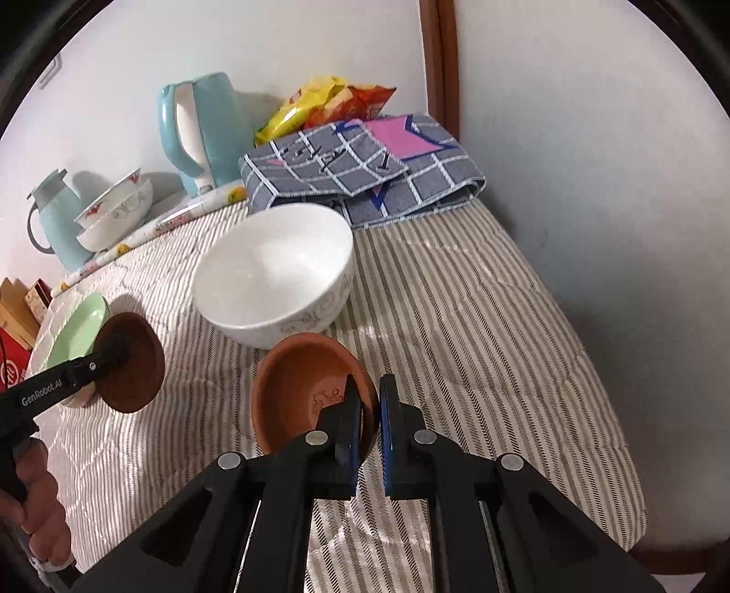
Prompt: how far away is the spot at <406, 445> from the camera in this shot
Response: 7.5 cm

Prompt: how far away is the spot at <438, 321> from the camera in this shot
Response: 20.5 cm

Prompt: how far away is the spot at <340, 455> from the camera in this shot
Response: 7.3 cm

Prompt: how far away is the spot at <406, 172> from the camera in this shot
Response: 28.4 cm

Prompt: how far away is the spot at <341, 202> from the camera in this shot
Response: 28.3 cm

